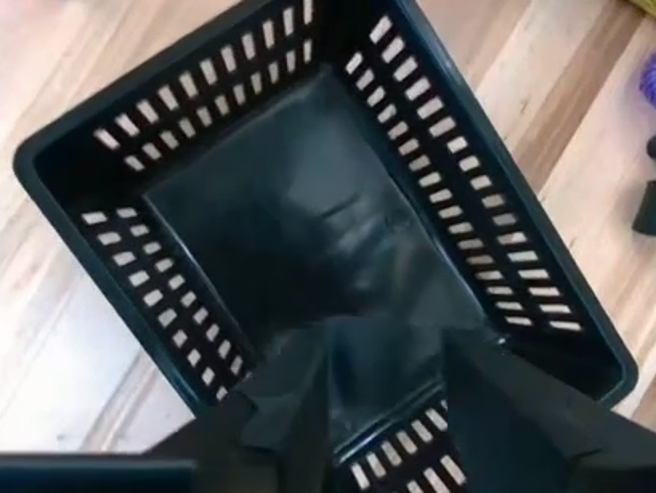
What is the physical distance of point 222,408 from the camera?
0.068 meters

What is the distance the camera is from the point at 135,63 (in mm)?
187

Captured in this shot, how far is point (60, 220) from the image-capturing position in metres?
0.133

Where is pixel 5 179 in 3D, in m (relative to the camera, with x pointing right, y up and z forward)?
(-0.112, 0.023, 0.182)

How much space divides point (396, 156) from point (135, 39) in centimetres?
10.3

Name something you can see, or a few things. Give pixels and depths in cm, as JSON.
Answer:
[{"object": "empty black basket", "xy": [332, 228], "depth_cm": 19.6}]

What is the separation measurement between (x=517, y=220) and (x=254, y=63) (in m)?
0.095

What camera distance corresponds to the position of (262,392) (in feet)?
0.239

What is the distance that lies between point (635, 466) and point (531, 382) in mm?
29

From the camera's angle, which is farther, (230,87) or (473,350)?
(230,87)

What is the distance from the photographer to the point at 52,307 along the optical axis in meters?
0.185

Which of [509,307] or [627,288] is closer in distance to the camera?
[509,307]

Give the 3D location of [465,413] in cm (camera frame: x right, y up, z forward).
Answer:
(2.4, -2.9, 8.9)

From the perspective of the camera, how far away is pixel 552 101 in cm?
21.0

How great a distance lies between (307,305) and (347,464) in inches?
2.42

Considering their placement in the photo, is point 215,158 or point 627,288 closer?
point 215,158

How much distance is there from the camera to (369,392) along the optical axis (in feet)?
0.653

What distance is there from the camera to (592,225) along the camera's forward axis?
8.38 inches
